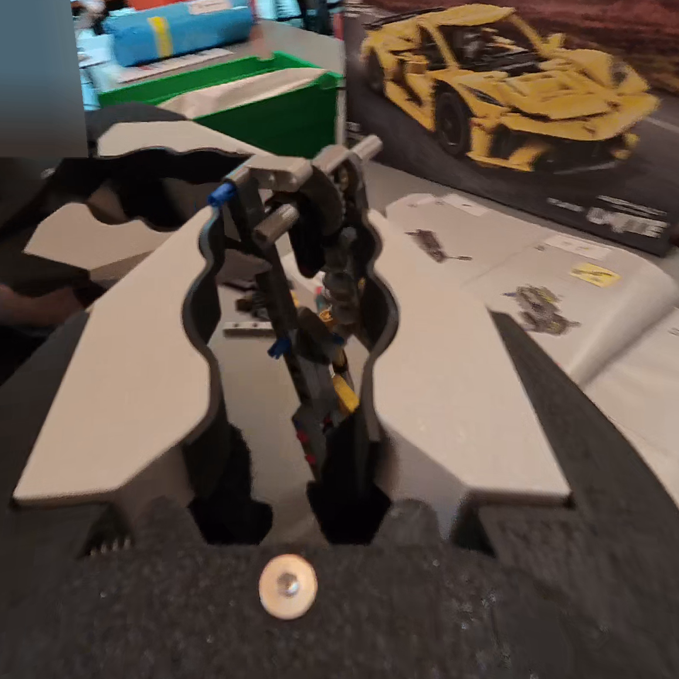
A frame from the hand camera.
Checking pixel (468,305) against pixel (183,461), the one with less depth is pixel (183,461).
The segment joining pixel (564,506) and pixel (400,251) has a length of 61mm.
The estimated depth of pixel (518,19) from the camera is 380mm.
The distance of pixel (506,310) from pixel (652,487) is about 322mm.
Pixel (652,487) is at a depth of 71mm.
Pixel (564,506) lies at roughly 68mm from the camera.
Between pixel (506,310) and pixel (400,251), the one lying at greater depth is pixel (506,310).
